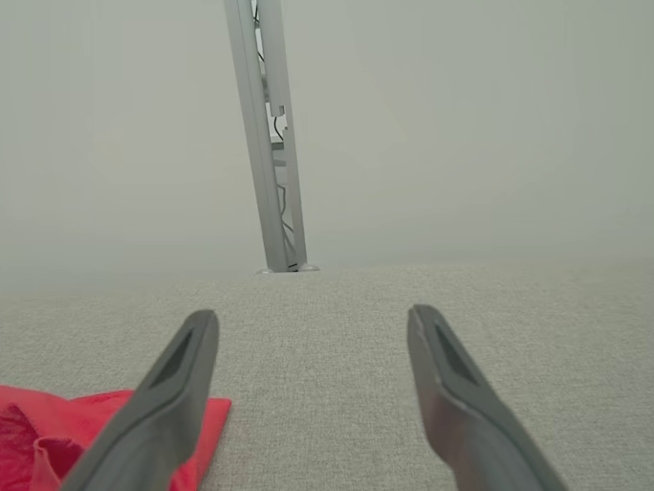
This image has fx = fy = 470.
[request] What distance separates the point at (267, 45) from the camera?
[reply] approx. 0.69 meters
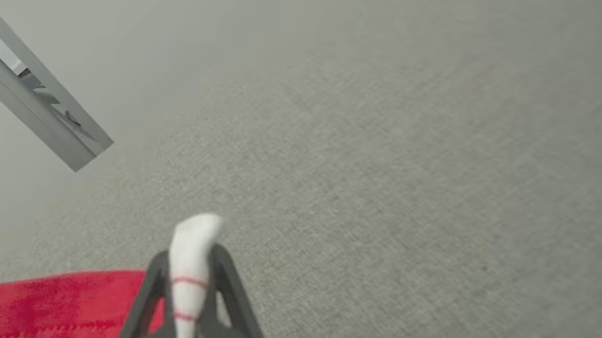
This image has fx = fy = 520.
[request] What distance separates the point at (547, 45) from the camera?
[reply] approx. 0.22 meters
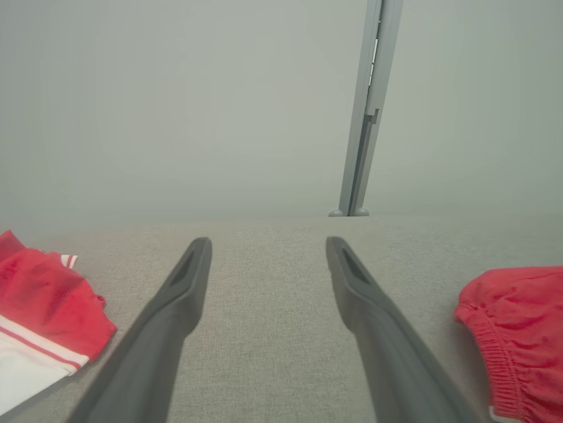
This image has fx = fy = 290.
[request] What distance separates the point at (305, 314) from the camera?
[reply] approx. 0.28 meters
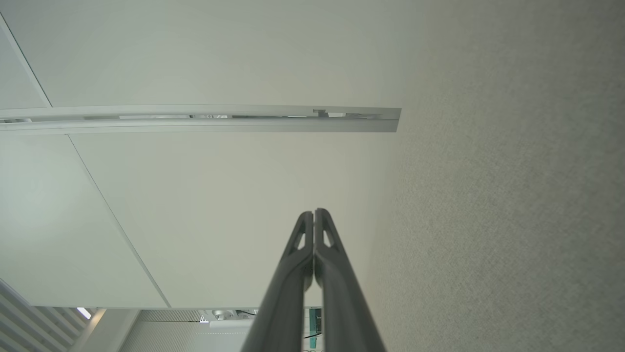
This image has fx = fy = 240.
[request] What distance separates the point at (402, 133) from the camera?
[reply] approx. 0.39 meters
